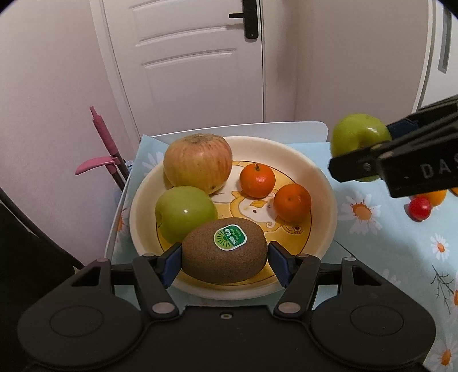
The orange at (291, 200) doesn't move, so does the brown kiwi have to travel farther from the camera or closer to the camera to get to it?
Answer: Farther.
Does the brown kiwi measure under 0.1 metres across? Yes or no?
Answer: Yes.
In the image, is the orange at (291, 200) down or up with respect to the brown kiwi?
Answer: Up.
Camera directions only: what left/right, up/down and forward/back move takes the brown kiwi at (207, 262) to the small green apple at (183, 208)?
Answer: 0.023 metres left, then 0.032 metres up, then 0.040 metres forward.
Is the small green apple to the right of the orange at (291, 200) or to the left of it, in the image?
Answer: Left.
